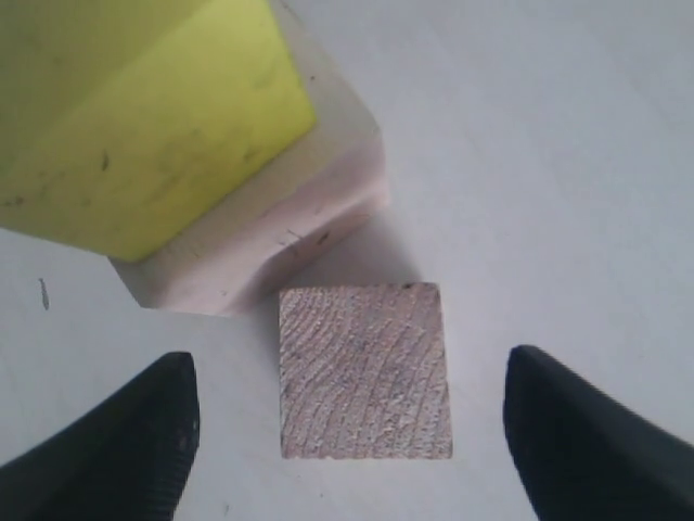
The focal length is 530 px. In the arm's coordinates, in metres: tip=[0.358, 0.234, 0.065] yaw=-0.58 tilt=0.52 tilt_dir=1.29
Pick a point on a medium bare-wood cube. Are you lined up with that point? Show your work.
Medium bare-wood cube: pixel (364, 388)
Spot straight below the gripper: (367, 372)
Gap right in the image ≈ -0.001 m
Gap up in the image ≈ -0.004 m
Image right, in the arm's axes = (cos(yaw), sin(yaw)) = (cos(-0.58), sin(-0.58)) = (0.836, -0.548)
Image up, in the arm's axes = (-sin(yaw), cos(yaw)) = (0.548, 0.836)
Move = gap right × image right + gap up × image up = -0.001 × (0.836, -0.548) + (-0.004) × (0.548, 0.836) = (-0.003, -0.003) m
Target = tip + move = (0.358, 0.234) + (-0.003, -0.003) = (0.355, 0.231) m
Length of the move = √((-0.003)² + (-0.003)²) = 0.004 m
Lined up (within 0.02 m)? 0.004 < 0.02, so yes
